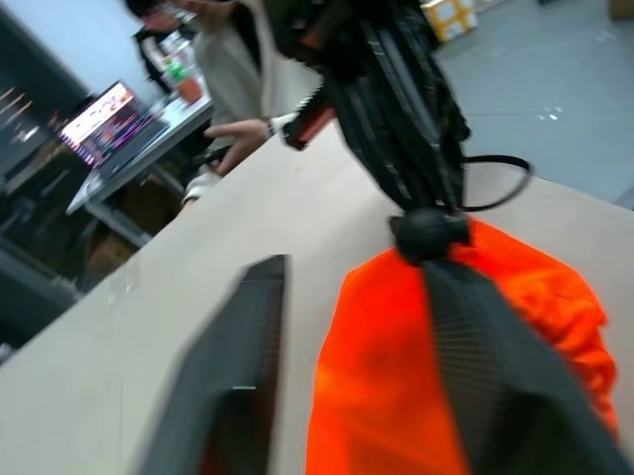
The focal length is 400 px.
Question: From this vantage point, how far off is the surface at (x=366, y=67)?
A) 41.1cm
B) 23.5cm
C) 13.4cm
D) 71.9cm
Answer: C

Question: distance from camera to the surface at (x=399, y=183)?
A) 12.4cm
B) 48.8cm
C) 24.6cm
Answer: A

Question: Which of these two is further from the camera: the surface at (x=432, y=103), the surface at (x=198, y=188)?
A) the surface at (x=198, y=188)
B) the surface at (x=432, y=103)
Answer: A

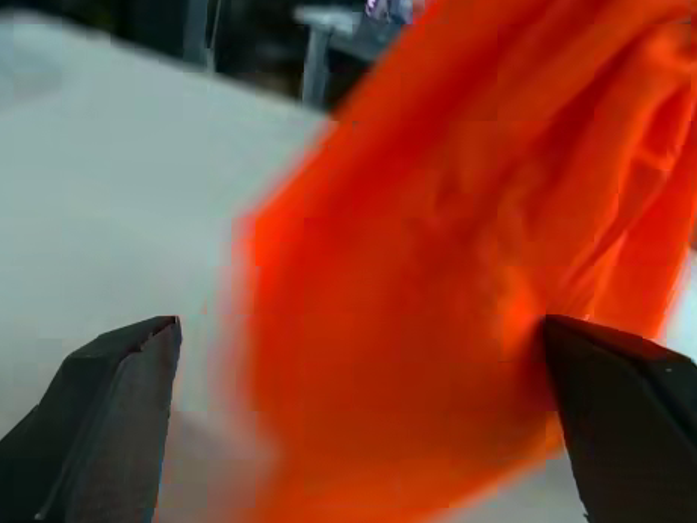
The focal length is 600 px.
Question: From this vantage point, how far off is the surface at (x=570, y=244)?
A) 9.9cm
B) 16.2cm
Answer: A

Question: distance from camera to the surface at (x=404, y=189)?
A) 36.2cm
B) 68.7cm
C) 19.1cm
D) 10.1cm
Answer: D

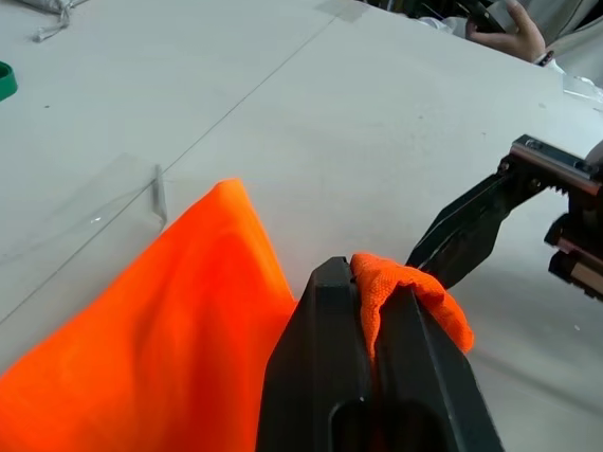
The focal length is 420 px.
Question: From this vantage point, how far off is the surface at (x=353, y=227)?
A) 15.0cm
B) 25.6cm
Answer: B

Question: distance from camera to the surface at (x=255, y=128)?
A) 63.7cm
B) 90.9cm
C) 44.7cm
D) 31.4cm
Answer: D

